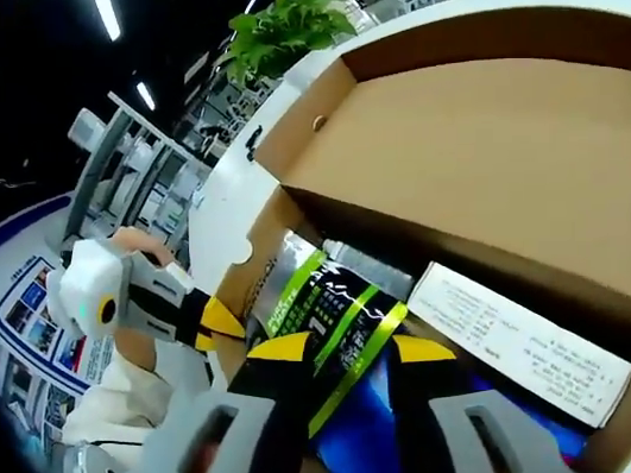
How far off is the spot at pixel (428, 319) from the pouch seen at (322, 302)? about 2.7 inches
From where this photo was taken, how far away is the pouch seen at (322, 302)? about 5.9 inches
distance from the spot at pixel (330, 310) to the spot at pixel (431, 363)? about 2.9 inches
